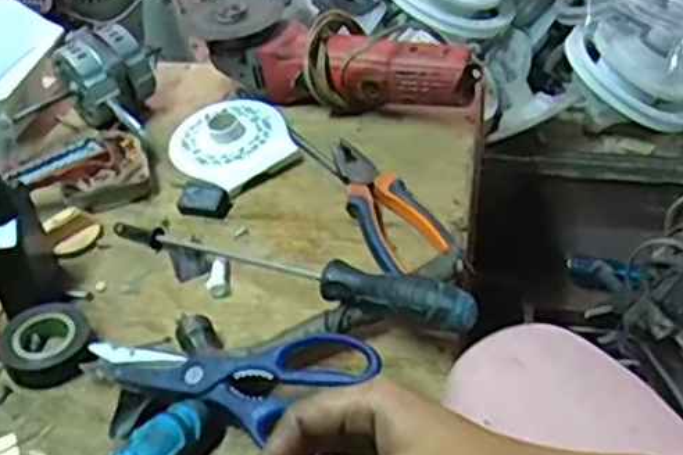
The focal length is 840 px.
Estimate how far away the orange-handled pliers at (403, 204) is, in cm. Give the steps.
Edges: (332, 151), (450, 277)
Physical span across the view: about 14.3 cm
Apparent span = sqrt((450 - 332)^2 + (277 - 151)^2) = 173 px
Depth = focal length * physical span / apparent span = 840 * 14.3 / 173 = 69.4 cm
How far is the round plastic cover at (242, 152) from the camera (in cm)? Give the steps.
Edges: (180, 172), (283, 115)
Physical span across the view: about 10.8 cm
Apparent span = sqrt((283 - 180)^2 + (172 - 115)^2) = 118 px
Depth = focal length * physical span / apparent span = 840 * 10.8 / 118 = 76.9 cm
